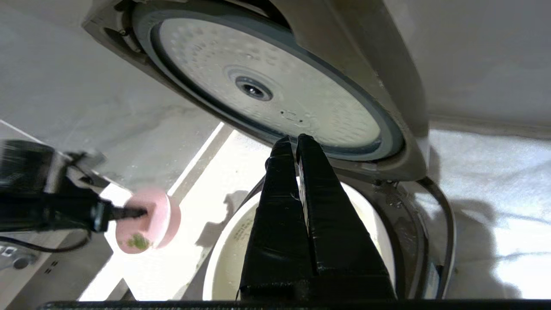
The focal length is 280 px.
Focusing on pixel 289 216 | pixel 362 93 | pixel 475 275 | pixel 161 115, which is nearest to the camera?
pixel 289 216

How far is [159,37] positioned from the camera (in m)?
0.229

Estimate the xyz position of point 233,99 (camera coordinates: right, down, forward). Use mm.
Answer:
(-46, -63, 303)

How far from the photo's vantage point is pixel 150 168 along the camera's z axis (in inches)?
28.76

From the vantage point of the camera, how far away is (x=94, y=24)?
0.763 ft

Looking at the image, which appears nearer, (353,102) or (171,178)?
(353,102)

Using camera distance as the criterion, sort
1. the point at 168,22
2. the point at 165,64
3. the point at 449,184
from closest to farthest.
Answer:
the point at 168,22, the point at 165,64, the point at 449,184

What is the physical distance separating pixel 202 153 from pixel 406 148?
26.96 inches

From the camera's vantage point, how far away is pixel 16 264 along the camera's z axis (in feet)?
3.324

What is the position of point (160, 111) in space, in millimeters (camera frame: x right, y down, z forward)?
(-298, -119, 714)

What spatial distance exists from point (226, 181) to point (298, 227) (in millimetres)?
669

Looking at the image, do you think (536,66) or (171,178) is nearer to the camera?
(536,66)

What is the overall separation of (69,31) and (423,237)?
0.714m

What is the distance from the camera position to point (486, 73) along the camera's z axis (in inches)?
13.83

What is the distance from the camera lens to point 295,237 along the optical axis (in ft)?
0.247

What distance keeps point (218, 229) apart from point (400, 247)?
471 millimetres

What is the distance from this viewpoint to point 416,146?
186 millimetres

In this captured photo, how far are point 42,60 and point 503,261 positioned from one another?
82.8 cm

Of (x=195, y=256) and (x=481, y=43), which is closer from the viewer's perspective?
(x=481, y=43)

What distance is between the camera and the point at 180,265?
653 millimetres

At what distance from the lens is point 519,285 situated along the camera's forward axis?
310 mm

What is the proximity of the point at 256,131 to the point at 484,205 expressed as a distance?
32.7 centimetres

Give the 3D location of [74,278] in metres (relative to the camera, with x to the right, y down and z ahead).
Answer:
(-0.785, 0.477, 1.072)
